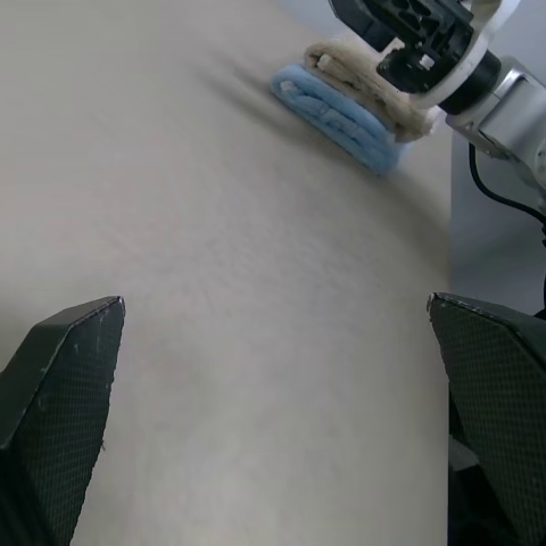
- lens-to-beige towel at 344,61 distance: 41.4 cm.
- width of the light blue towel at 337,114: 3.9 cm.
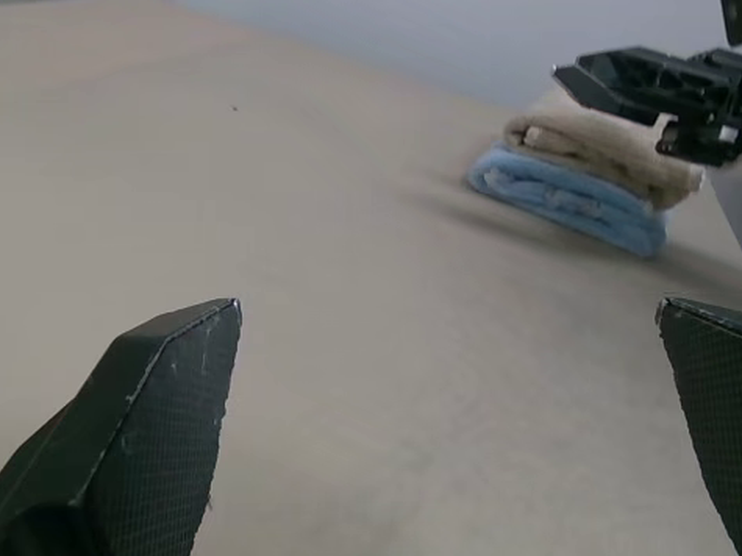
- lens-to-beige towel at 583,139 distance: 44.8 cm.
